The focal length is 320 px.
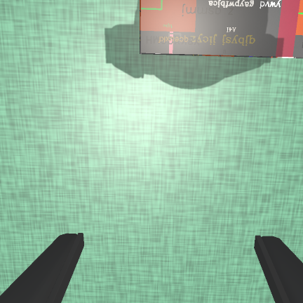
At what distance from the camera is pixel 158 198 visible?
0.28 m

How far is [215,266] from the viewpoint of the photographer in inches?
11.91

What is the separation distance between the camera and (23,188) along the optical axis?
282mm

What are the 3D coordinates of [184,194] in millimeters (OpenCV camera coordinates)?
(29, 37, 279)

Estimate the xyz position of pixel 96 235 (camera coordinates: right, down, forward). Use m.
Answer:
(-0.049, 0.074, 0.295)

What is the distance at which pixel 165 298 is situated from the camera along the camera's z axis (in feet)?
1.03

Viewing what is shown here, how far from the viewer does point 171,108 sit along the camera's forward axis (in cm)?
25.5

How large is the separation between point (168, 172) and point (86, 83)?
9.7 cm

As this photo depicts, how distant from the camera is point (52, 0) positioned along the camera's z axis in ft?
0.76

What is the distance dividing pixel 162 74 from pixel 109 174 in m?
0.10

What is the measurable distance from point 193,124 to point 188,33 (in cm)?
7.7

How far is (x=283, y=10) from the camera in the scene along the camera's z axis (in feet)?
0.65

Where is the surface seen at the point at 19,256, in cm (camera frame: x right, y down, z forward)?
(-11.9, 9.5, 30.4)

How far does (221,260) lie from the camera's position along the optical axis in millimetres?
300

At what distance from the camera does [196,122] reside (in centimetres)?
25.8
